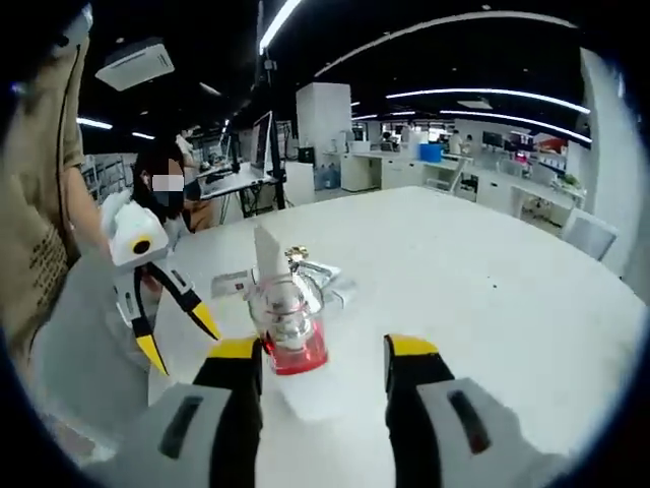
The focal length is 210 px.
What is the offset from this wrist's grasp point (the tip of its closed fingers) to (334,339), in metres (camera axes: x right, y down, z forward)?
(0.004, 0.076, 0.142)

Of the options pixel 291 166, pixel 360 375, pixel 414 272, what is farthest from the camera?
pixel 291 166

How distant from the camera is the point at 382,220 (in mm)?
651

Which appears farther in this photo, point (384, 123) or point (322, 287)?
point (384, 123)

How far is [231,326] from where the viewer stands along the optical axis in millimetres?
292

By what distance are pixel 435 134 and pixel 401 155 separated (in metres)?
2.980

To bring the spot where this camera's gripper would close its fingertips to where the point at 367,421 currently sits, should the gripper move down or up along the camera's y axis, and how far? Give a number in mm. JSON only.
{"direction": "down", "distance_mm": 129}

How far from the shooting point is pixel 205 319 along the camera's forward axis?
0.718ft

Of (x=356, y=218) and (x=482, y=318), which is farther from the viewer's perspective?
(x=356, y=218)

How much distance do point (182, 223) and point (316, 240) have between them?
0.672 metres

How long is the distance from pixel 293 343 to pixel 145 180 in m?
0.790

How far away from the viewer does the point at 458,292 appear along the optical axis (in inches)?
12.67

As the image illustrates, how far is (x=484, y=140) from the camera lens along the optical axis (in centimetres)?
353.7

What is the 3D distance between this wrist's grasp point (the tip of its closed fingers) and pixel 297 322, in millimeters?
35

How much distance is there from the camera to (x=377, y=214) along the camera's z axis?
0.706m

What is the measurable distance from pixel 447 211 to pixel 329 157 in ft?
13.119

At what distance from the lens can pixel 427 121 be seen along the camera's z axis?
468.3 centimetres

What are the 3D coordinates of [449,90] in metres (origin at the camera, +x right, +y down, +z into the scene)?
(2.775, -3.348, 3.194)

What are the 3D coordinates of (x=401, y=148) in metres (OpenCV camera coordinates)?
(1.129, -1.357, 2.733)

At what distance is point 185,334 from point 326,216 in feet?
1.826

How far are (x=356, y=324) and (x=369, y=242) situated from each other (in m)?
0.268

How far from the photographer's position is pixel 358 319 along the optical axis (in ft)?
0.985

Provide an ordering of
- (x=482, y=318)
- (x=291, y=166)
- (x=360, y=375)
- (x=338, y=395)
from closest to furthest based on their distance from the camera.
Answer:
(x=338, y=395)
(x=360, y=375)
(x=482, y=318)
(x=291, y=166)

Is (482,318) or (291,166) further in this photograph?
(291,166)

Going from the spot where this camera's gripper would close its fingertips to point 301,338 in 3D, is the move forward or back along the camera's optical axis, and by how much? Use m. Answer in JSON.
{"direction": "back", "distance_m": 0.018}

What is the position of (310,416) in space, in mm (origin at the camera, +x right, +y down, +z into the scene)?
(-14, 183, 170)

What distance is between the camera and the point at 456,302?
0.301 metres
